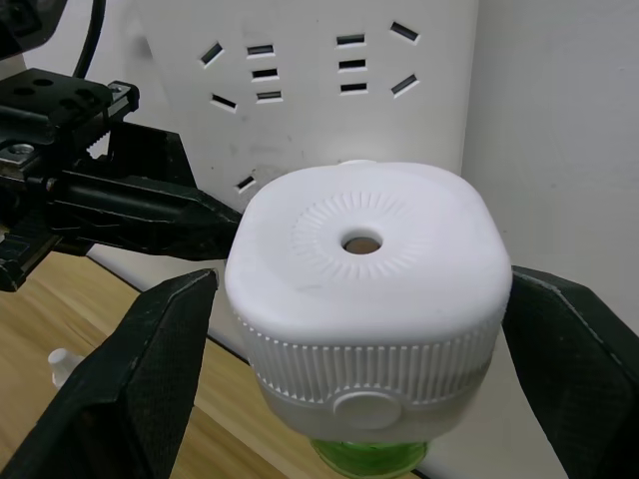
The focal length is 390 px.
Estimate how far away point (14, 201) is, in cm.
12.2
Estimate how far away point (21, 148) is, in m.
0.118
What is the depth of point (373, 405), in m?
0.071
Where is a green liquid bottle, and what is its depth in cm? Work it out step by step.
Position in the image: (363, 461)
Edges: (322, 459), (420, 461)
Span in pixels = sqrt((420 - 322)^2 + (461 - 459)^2) = 98 px
True span ≈ 2.7 cm
Depth = focal length * true span / span in pixels = 390 * 2.7 / 98 = 10.7 cm
